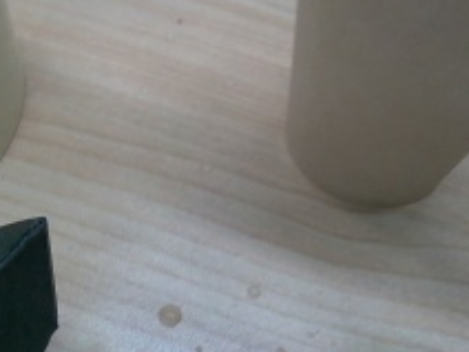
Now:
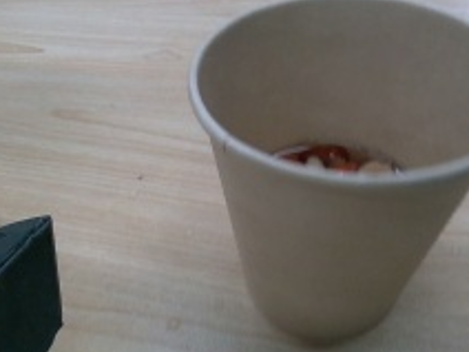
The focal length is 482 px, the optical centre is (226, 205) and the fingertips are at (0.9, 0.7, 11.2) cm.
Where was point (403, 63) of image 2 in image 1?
out of view
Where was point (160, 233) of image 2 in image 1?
[198, 79]
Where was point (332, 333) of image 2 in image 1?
[376, 197]
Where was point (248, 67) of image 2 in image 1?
out of view
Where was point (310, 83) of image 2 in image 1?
out of view
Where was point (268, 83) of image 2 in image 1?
out of view
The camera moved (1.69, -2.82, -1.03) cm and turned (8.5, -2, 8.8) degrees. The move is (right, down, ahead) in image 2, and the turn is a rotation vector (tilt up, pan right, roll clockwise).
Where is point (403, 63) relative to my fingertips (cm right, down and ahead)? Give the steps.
In image 1: out of view, so can't triangulate
Estimated depth ≈ 14.4 cm
Right of the camera = (x − centre x) × depth ÷ focal length = (403 − 226) × 14.4 ÷ 482 = 5.3 cm
Down from the camera = (y − centre y) × depth ÷ focal length = (63 − 205) × 14.4 ÷ 482 = -4.2 cm
Offset = (right, down, depth) − fingertips = (5.3, -4.2, 14.4) − (0.9, 0.7, 11.2) = (4.4, -4.9, 3.2) cm
Would closing now pinch that exact spot? no
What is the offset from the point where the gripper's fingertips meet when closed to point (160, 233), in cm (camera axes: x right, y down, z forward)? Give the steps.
In image 1: (198, 79)
Lens distortion: small
Corrected for the turn = (198, 79) rotated by (-8.5, 2, -8.8) degrees = (202, 157)
Parallax in y = 157 − 233 = -76 px
Pixels from centre = 157 − 205 = -48 px
Depth = (focal length × move down − pixels from centre × move ahead) ÷ parallax = (482 × (-2.82) − (-48) × (-1.03)) ÷ (-76) = (-1359.24 − 49.44) ÷ (-76) = -1408.68 ÷ (-76) = 18.5 cm
Right of the camera = (x − centre x) × depth ÷ focal length = (160 − 226) × 18.5 ÷ 482 = -2.5 cm
Down from the camera = (y − centre y) × depth ÷ focal length = (233 − 205) × 18.5 ÷ 482 = 1.1 cm
Offset = (right, down, depth) − fingertips = (-2.5, 1.1, 18.5) − (0.9, 0.7, 11.2) = (-3.4, 0.4, 7.3) cm
Would closing now pinch that exact spot? no
